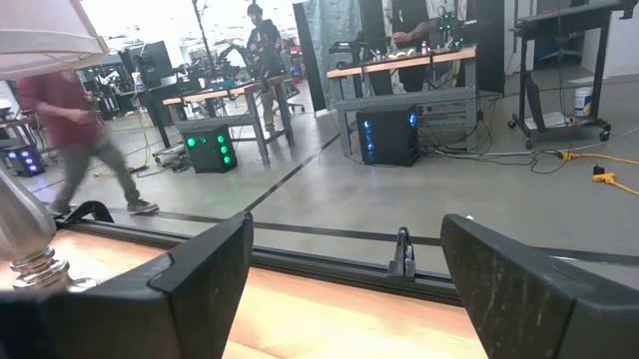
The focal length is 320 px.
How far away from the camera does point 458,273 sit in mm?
96

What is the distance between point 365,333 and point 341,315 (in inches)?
1.24

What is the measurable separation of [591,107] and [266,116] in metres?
3.198

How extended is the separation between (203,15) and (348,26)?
69.20 inches

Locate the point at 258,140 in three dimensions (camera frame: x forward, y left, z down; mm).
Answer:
(3526, 685, -438)

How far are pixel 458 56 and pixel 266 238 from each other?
1949 mm

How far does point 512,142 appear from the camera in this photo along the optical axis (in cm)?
291.8

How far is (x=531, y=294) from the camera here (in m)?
0.068

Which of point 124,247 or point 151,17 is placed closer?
point 124,247

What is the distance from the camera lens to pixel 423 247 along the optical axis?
1.784 metres

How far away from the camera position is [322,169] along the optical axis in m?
3.131

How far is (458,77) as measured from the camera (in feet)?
9.394

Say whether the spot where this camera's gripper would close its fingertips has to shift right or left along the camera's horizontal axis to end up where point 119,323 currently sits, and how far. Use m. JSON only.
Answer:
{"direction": "left", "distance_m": 0.040}

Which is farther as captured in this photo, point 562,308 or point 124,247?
point 124,247

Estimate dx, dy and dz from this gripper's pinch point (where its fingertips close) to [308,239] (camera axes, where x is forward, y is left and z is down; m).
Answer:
(1.953, 0.094, 0.360)

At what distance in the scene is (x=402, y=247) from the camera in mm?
332

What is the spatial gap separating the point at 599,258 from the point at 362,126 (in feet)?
6.251

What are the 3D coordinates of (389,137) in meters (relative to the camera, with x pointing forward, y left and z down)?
(2.839, -0.603, -0.379)

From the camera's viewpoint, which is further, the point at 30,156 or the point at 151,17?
the point at 30,156

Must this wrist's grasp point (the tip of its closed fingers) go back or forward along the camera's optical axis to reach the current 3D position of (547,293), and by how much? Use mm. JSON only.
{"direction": "back", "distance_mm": 46}

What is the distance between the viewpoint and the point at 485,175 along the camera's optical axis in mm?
2442

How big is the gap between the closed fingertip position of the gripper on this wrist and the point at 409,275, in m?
0.224

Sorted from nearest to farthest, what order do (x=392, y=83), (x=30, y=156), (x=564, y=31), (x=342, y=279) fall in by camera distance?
1. (x=342, y=279)
2. (x=564, y=31)
3. (x=392, y=83)
4. (x=30, y=156)

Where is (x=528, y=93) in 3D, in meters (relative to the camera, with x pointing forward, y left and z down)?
(2.681, -1.735, -0.729)

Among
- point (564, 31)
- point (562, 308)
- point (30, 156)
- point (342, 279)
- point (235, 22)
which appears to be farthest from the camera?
point (30, 156)

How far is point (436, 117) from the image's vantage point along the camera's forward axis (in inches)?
128.28

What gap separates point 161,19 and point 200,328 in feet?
15.807
